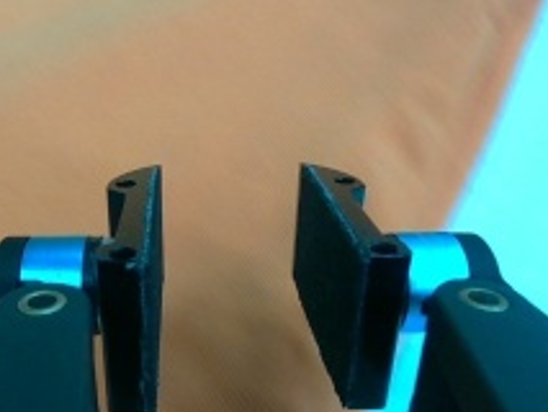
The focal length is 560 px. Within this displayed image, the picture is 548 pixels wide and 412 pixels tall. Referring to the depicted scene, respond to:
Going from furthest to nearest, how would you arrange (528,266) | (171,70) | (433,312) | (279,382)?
(171,70) > (528,266) > (279,382) > (433,312)

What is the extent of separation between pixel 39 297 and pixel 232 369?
61mm

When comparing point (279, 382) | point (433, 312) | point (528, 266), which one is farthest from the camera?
point (528, 266)

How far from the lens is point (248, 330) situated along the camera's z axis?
0.424 ft

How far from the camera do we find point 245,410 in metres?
0.12

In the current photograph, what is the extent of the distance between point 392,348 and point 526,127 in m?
0.10

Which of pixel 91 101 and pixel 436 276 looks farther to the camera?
pixel 91 101

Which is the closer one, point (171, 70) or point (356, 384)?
point (356, 384)

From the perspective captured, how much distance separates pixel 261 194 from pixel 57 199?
0.06 metres

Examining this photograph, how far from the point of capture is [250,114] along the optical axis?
0.542 feet

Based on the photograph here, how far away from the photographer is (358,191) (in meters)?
0.11

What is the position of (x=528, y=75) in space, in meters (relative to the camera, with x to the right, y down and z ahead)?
(0.073, -0.037, 0.179)

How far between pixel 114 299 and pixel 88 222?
0.07m

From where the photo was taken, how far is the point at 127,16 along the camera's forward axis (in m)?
0.18

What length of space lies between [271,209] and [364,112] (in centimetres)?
4.3

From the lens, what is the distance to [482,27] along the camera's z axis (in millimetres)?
189

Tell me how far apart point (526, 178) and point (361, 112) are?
0.05 meters

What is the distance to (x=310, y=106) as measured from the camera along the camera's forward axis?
0.17 metres

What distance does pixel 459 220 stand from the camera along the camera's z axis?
15.1 centimetres

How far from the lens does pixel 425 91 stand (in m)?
0.17

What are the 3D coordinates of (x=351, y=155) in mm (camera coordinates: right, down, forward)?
(20, -13, 160)

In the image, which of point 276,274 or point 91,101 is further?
point 91,101

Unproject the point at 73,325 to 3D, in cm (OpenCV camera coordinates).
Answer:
(-2.5, 1.5, 6.6)
